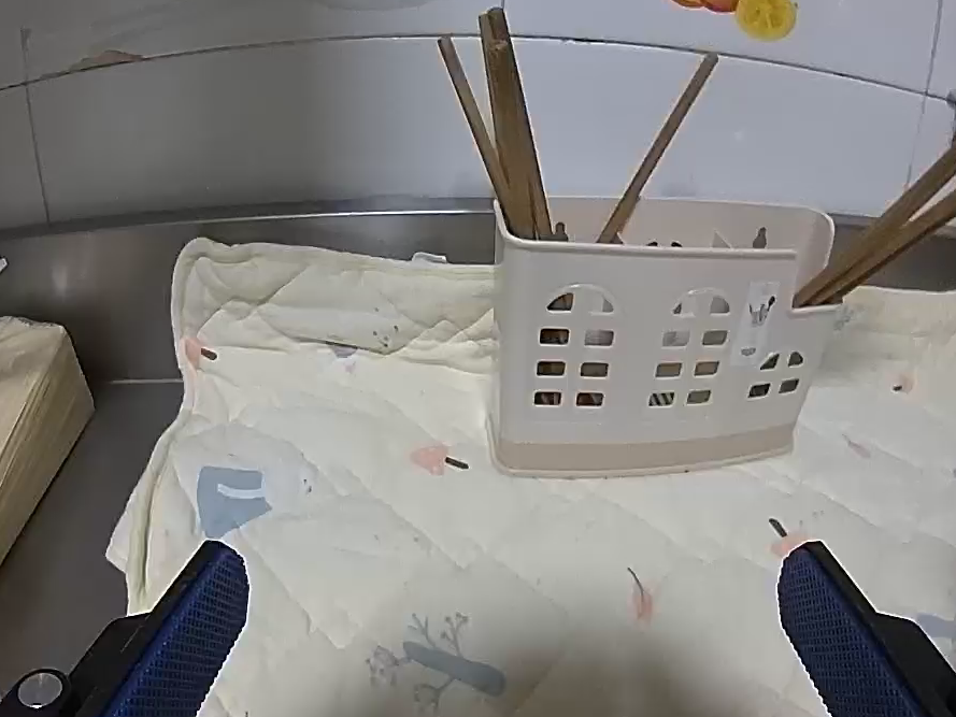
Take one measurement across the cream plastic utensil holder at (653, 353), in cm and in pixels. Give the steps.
Physical size: about 15.5 cm
Edges: (664, 471), (668, 200)
Size in pixels = sqrt((668 - 664)^2 + (471 - 200)^2) = 271 px
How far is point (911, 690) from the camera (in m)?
0.065
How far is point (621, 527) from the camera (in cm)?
34.0
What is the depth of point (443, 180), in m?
0.421
